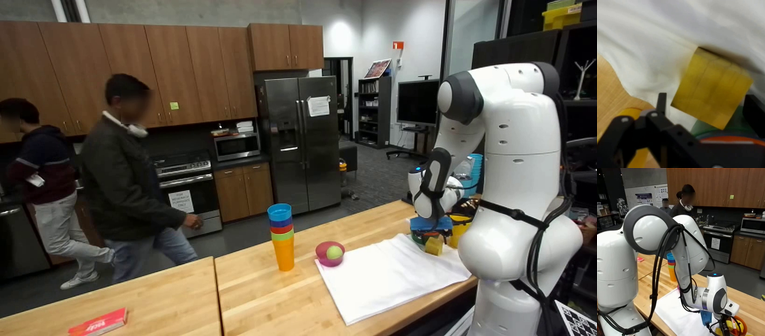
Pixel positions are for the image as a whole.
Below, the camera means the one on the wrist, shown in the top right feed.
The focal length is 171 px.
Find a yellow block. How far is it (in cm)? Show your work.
Pixel: (712, 87)
Endpoints: (682, 75), (739, 103)
Size in the image = √((739 − 682)² + (103 − 75)²) = 64 px
Real size ≈ 5.0 cm
Depth = focal length × real size / size in the image = 171 × 5.0 / 64 = 13.4 cm
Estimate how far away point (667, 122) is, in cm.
10.8
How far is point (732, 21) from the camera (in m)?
0.154
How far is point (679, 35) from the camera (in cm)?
16.9
